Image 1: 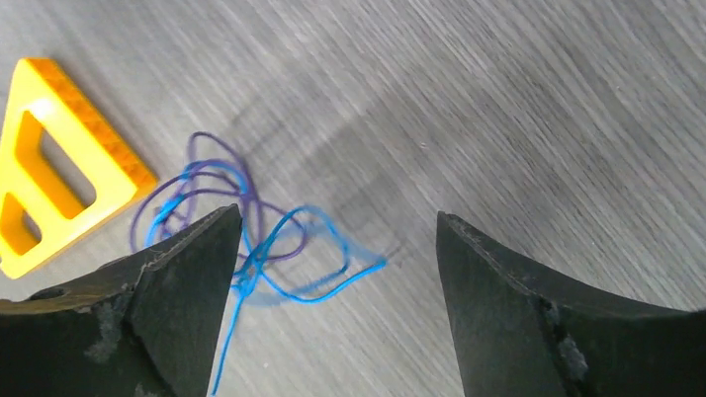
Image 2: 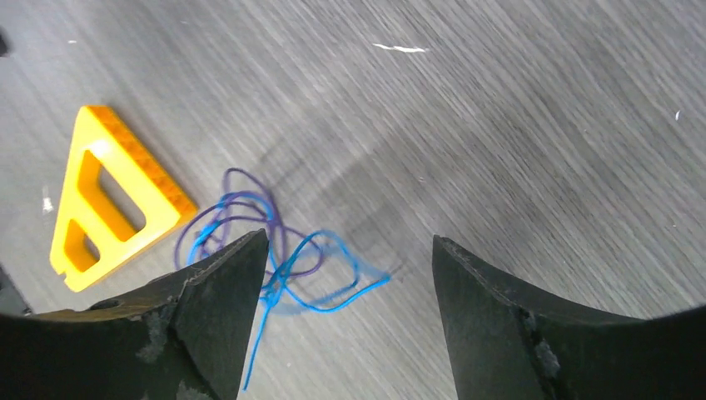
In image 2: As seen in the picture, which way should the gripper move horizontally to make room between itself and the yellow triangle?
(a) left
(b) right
(b)
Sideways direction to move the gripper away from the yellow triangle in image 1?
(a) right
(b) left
(a)
